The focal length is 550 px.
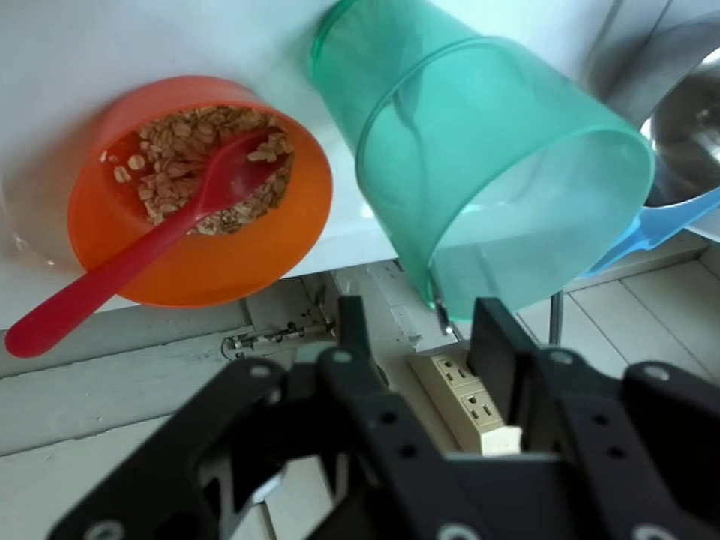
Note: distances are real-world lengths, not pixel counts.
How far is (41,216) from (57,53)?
85 mm

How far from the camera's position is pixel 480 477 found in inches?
3.63

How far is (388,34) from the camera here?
0.220 metres

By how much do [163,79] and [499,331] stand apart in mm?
184

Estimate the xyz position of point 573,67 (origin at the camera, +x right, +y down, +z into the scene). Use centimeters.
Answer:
(12.4, -11.9, 33.4)

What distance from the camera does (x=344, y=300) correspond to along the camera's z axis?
0.532 ft

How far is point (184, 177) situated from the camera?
270mm

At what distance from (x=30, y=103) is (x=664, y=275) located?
0.754m

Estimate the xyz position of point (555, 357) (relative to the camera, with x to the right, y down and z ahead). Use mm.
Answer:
(45, 20, 131)

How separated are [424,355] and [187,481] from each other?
43.2 centimetres

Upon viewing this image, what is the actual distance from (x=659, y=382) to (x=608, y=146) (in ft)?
0.318

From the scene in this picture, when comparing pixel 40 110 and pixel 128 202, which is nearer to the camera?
pixel 40 110

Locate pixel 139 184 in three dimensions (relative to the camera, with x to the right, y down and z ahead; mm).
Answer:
(-110, -43, 267)

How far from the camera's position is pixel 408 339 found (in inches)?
21.63

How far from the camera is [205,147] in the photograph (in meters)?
0.261

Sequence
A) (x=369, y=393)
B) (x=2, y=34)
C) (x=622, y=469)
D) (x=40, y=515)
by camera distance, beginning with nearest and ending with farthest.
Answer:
1. (x=622, y=469)
2. (x=369, y=393)
3. (x=2, y=34)
4. (x=40, y=515)

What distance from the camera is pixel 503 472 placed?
0.095 meters

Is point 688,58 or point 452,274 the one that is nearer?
point 452,274

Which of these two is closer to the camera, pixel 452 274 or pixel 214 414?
pixel 214 414

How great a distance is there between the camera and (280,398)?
0.116 meters

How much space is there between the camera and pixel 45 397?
499 millimetres

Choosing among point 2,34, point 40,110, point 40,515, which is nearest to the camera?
point 2,34

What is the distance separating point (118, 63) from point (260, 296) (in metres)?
0.414
